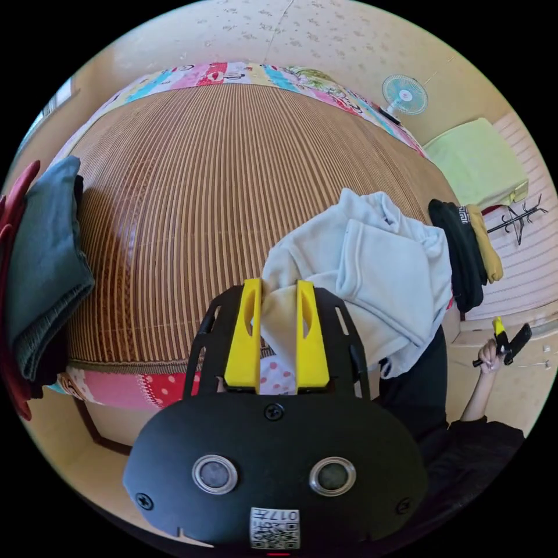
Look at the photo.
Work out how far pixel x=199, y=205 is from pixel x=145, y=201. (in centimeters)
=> Around 11.2 centimeters.
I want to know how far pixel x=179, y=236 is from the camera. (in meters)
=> Estimated at 0.214 meters.
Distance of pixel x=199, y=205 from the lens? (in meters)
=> 0.233 meters or so.
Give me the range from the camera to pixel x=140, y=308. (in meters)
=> Roughly 0.178 meters.
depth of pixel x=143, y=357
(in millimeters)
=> Close to 166 millimeters.
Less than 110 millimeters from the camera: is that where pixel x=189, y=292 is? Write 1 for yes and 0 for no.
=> 0
